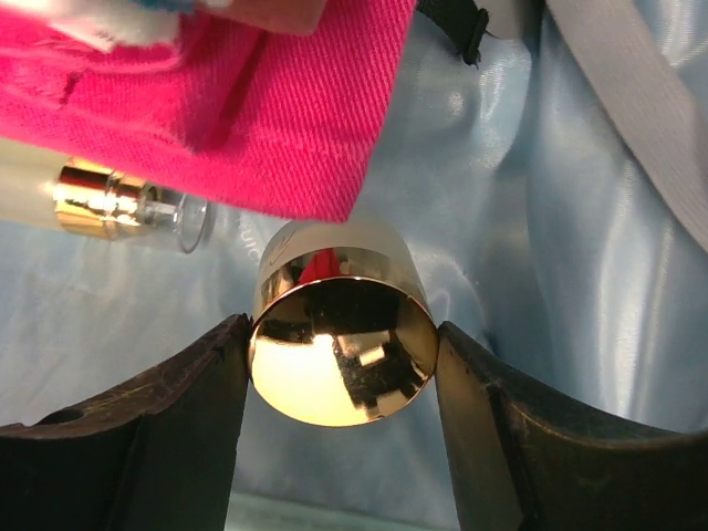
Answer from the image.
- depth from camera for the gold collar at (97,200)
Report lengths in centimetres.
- 19.1 cm.
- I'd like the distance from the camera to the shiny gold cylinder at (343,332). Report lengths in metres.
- 0.129 m.
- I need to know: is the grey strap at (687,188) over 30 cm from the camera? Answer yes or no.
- No.
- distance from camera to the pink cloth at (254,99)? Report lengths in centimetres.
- 10.8 cm.
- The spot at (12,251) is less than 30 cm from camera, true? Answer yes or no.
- Yes.
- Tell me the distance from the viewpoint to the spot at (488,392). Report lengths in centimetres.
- 8.9 cm.
